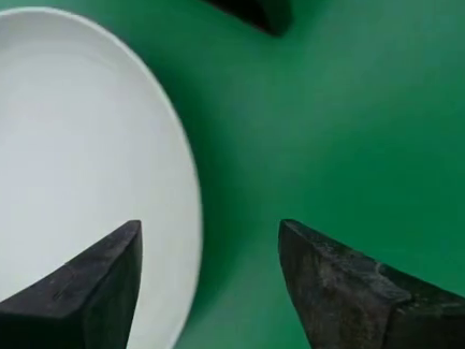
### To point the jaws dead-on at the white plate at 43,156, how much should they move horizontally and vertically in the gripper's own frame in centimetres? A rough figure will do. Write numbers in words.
Nine centimetres left and zero centimetres up.

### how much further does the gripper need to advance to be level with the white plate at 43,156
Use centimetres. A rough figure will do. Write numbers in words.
Nine centimetres.

